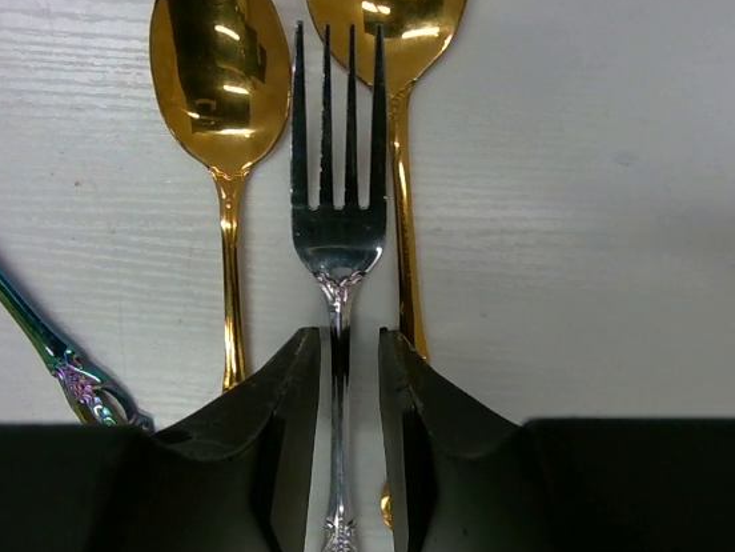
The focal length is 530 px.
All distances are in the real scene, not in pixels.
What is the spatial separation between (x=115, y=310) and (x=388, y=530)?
10.6 centimetres

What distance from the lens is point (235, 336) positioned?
147 mm

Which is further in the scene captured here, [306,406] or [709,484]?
[306,406]

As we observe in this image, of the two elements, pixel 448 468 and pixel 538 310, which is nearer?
pixel 448 468

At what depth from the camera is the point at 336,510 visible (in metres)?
0.16

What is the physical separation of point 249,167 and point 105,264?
49 mm

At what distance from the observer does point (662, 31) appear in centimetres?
14.5

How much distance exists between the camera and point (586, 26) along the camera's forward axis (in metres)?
0.14

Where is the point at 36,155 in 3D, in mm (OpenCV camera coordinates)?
(-89, -32, 135)

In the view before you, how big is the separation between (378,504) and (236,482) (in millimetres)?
117

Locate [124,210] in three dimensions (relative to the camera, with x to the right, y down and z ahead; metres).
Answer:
(-0.066, -0.018, 0.140)

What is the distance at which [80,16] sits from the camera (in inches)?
5.14

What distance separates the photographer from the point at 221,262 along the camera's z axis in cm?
14.5

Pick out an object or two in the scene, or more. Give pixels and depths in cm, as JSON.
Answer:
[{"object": "silver fork", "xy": [340, 234], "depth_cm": 13.8}, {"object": "iridescent teal handle", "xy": [5, 303], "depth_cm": 13.9}]

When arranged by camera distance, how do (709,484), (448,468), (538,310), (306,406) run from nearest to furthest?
(709,484) → (448,468) → (306,406) → (538,310)

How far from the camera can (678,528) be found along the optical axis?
31mm

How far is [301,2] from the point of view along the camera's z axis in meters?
0.13

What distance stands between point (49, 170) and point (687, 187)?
17.9 centimetres
